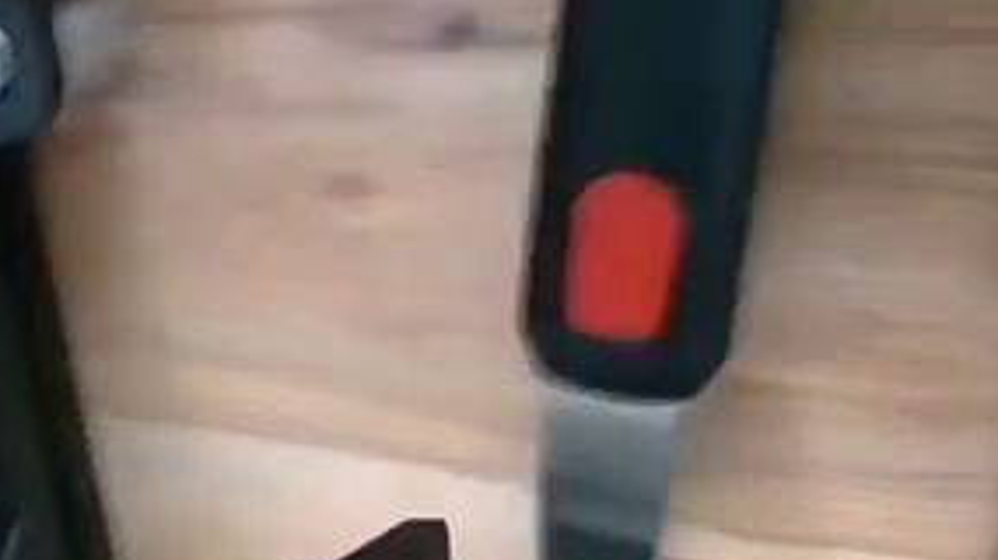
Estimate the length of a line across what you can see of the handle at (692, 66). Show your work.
Real size ≈ 2.3 cm
Opposite edges: (559, 47), (767, 78)
Apparent size = √((767 - 559)² + (78 - 47)²) = 210 px
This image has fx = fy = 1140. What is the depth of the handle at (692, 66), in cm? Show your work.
Depth = focal length · real size / apparent size = 1140 · 2.3 / 210 = 12.5 cm
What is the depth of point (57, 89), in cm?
14.9
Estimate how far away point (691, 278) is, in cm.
13.2
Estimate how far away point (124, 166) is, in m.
0.174
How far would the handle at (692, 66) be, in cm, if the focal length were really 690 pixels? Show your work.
Depth = focal length · real size / apparent size = 690 · 2.3 / 210 = 7.6 cm
